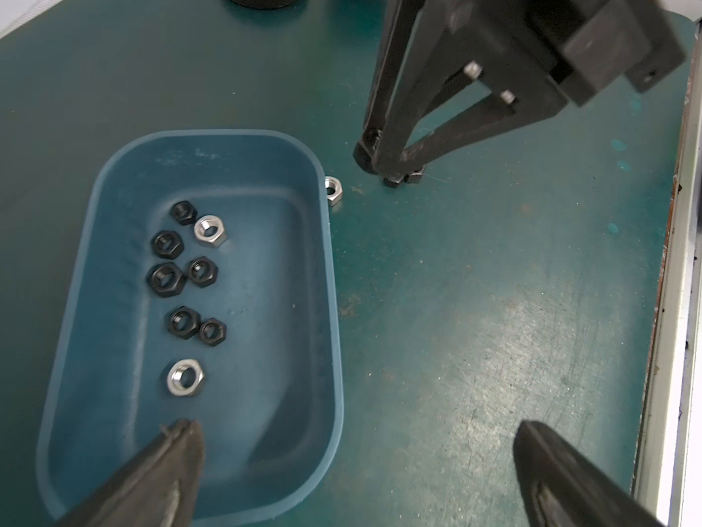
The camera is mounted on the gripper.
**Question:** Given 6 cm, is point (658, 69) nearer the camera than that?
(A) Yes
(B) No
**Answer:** B

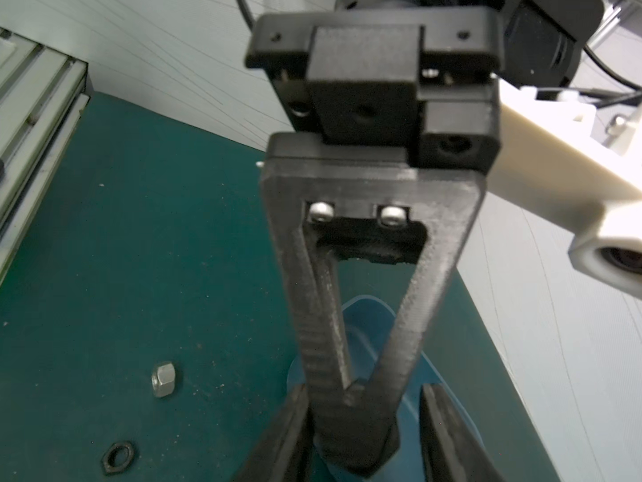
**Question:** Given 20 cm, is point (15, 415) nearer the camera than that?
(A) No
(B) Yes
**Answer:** A

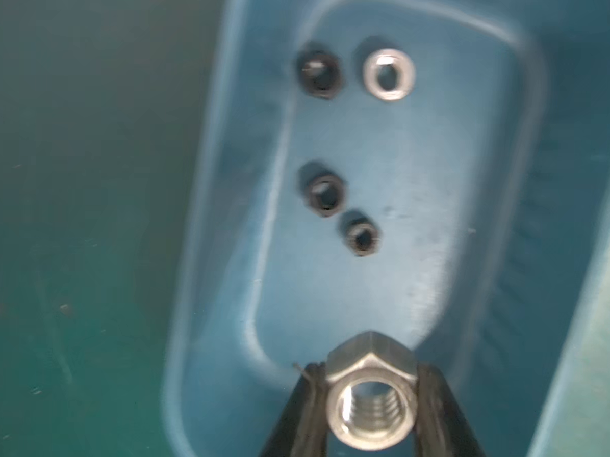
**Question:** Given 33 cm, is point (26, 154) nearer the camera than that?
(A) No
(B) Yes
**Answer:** B

